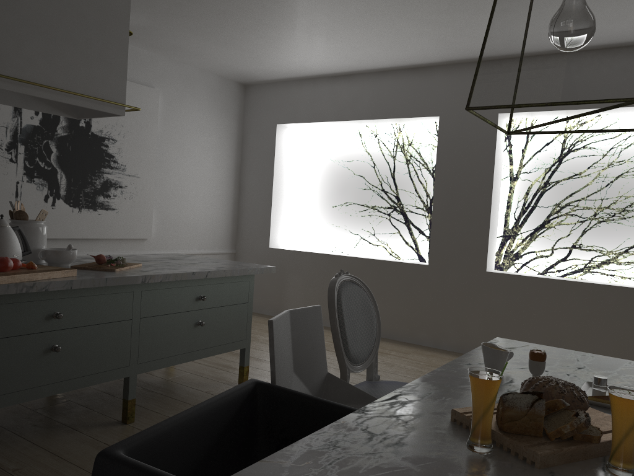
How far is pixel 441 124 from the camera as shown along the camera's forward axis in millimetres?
4615

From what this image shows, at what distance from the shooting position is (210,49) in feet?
15.1

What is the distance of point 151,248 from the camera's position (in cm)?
496

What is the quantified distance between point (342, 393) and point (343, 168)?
3.98 m

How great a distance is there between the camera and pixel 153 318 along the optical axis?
2678 mm

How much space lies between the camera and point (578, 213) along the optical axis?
4.40 meters

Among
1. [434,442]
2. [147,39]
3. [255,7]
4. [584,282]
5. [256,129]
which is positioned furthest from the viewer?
[256,129]

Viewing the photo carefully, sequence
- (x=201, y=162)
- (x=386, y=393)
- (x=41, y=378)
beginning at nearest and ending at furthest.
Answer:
(x=386, y=393) → (x=41, y=378) → (x=201, y=162)

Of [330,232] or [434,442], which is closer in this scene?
[434,442]

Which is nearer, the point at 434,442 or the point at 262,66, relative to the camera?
the point at 434,442

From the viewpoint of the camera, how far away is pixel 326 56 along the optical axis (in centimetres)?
459

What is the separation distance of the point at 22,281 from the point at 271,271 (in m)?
1.47

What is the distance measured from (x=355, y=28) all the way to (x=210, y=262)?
194cm

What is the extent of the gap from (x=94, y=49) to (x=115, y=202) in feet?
7.01

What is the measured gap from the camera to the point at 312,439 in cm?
114

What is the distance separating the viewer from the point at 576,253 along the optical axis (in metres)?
4.41

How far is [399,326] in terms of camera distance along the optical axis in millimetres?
4822

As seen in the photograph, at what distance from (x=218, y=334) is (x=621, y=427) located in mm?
2326

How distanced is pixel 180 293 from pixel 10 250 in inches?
31.4

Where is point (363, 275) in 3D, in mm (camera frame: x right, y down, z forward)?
(428, 343, 5025)

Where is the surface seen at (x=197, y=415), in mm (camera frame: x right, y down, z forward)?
(-268, 399, 1234)

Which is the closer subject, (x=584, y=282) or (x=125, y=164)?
(x=584, y=282)

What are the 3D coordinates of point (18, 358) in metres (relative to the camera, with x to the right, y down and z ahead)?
(-1.16, 0.47, 2.14)
